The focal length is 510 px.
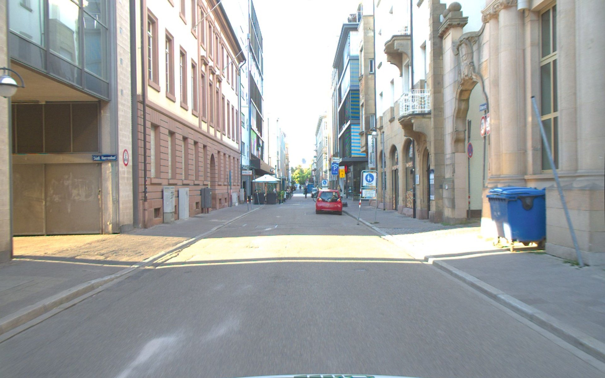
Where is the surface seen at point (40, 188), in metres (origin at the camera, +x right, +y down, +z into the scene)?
(-8.85, 0.07, 16.87)

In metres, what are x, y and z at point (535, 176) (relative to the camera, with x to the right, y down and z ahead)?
(5.44, -0.21, 12.12)

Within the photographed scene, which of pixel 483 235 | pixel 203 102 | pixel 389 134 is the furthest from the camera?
pixel 203 102

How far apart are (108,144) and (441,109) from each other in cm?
1237

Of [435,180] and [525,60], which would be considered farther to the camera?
[435,180]

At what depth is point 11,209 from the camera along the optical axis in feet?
34.9

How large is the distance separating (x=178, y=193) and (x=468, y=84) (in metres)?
14.4

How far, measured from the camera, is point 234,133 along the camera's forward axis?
46.3 meters

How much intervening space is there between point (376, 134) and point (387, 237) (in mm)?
15329

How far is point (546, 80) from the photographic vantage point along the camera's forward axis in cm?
1242

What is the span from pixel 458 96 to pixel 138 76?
11.8 m

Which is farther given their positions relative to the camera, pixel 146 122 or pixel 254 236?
pixel 146 122

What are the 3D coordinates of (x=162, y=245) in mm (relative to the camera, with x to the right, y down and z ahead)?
(-4189, 1638, 14714)

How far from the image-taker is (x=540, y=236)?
36.3ft

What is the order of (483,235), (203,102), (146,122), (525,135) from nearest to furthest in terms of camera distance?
1. (525,135)
2. (483,235)
3. (146,122)
4. (203,102)

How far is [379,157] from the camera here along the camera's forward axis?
114 feet

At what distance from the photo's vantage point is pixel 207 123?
32.7 m

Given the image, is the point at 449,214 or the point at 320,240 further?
the point at 449,214

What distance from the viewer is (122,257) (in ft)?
40.5

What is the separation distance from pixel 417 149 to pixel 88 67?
46.4 ft

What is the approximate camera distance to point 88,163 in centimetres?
1688

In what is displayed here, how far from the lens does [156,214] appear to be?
841 inches

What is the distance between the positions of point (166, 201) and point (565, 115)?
16496 mm
